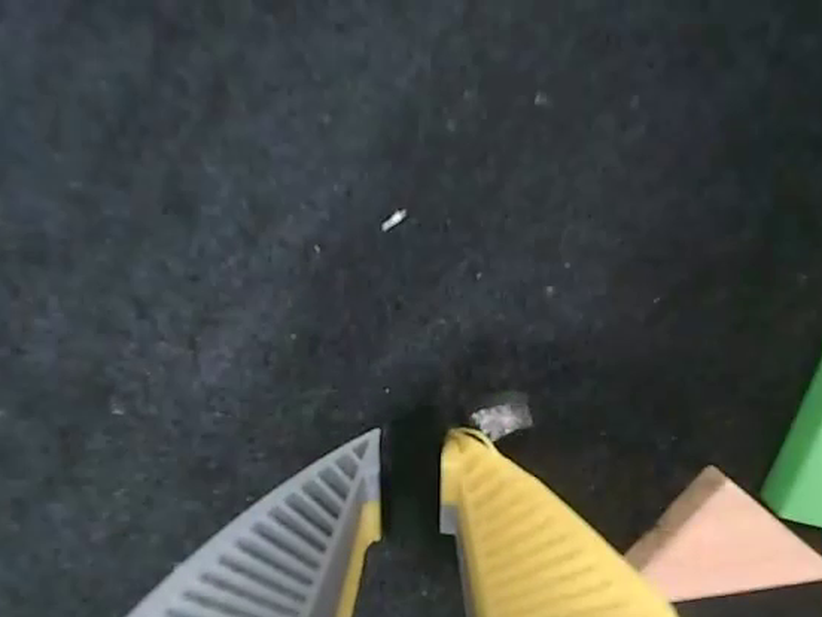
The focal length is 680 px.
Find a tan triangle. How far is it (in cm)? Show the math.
Position in the image: (722, 538)
Edge pixels: (705, 597), (774, 516)
Size in the image = √((774 − 705)² + (597 − 516)²) = 106 px
True size ≈ 2.1 cm
Depth = focal length × true size / size in the image = 680 × 2.1 / 106 = 13.5 cm
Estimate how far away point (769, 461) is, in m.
0.133
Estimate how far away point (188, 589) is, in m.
0.086
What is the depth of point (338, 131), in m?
0.112
